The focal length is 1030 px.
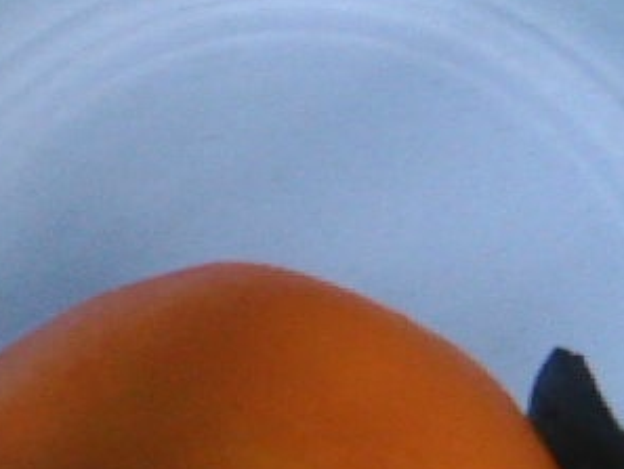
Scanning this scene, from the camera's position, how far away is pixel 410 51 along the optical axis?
23.4 centimetres

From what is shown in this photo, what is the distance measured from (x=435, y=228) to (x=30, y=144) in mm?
89

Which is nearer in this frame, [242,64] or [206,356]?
[206,356]

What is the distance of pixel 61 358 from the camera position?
93 millimetres

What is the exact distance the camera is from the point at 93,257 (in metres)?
0.213

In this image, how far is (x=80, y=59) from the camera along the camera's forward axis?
21.5 centimetres

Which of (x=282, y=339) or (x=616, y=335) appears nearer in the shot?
(x=282, y=339)

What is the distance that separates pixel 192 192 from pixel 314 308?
12.4 centimetres

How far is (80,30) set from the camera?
0.214m

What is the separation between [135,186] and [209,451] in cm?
14.1

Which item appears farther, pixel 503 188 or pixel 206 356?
pixel 503 188

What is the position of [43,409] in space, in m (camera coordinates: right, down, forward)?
(-0.023, 0.015, 0.088)

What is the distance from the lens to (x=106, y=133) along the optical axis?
218 mm

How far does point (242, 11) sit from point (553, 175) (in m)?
0.078

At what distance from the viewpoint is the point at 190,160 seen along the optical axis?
8.74 inches

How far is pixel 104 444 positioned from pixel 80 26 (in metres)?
0.147

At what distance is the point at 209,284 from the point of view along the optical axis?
10.3 centimetres

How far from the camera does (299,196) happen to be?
224 millimetres

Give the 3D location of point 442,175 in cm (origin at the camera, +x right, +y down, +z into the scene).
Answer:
(2.9, -1.3, 23.1)

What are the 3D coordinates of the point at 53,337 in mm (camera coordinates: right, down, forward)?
(-25, 10, 98)
